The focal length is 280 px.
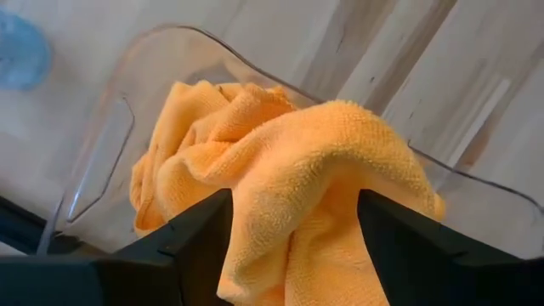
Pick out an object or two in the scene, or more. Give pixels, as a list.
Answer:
- orange towels (280, 161)

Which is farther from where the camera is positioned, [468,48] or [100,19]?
[468,48]

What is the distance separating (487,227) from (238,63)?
289mm

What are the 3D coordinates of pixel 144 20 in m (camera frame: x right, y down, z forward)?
(-0.107, -0.112, 0.227)

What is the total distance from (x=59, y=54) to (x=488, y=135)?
389mm

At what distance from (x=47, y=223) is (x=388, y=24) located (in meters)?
0.348

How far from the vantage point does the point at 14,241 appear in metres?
0.230

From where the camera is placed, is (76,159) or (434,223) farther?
(76,159)

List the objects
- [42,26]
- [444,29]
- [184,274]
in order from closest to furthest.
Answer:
[184,274]
[42,26]
[444,29]

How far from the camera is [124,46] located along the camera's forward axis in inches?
8.97

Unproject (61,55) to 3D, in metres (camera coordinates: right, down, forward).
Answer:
(-0.176, -0.083, 0.225)

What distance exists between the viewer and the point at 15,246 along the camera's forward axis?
23.0cm

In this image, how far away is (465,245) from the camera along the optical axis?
2.49 inches

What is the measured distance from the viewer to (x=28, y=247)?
230 millimetres

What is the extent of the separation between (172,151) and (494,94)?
28.9cm

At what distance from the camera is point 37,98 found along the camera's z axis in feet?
0.748

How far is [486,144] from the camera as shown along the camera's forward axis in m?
0.261

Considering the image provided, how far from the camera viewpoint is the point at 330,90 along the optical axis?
0.244 metres
